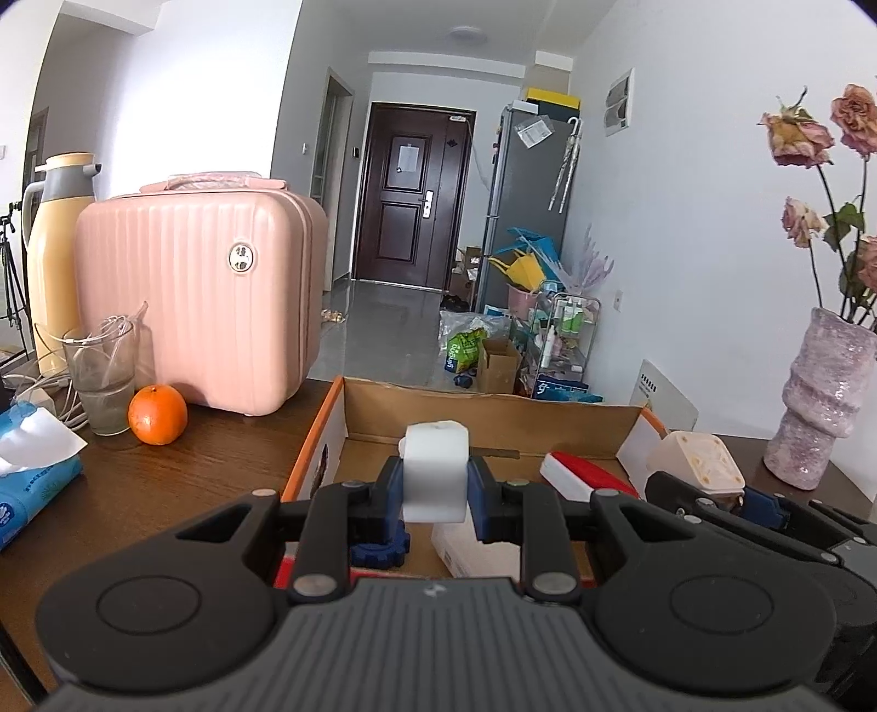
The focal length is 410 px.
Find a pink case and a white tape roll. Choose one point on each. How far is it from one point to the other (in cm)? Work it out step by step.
Pink case: pixel (223, 256), depth: about 33.3 cm
White tape roll: pixel (433, 451), depth: about 14.0 cm
Gap in the image plane: about 23.4 cm
Depth gap = 33.3 - 14.0 = 19.3 cm
Straight-line distance = sqrt(gap in the image plane^2 + depth gap^2) = sqrt(23.4^2 + 19.3^2) = 30.3 cm
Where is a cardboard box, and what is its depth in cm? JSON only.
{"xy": [497, 354], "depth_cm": 236.7}
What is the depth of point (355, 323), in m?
3.247
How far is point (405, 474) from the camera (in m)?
0.136
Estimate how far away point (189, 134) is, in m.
2.118
